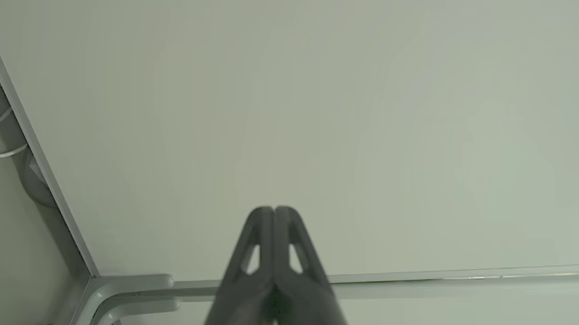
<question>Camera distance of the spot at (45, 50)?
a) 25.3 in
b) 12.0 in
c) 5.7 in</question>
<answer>a) 25.3 in</answer>
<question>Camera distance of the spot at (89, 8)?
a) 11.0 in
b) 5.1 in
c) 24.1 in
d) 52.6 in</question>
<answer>c) 24.1 in</answer>
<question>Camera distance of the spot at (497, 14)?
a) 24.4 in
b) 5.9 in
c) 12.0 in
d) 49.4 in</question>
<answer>a) 24.4 in</answer>
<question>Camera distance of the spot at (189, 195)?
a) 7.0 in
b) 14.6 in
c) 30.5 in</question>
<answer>c) 30.5 in</answer>
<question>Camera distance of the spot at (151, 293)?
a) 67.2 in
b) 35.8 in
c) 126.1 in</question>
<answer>b) 35.8 in</answer>
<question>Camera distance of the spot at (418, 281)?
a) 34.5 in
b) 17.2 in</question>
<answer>a) 34.5 in</answer>
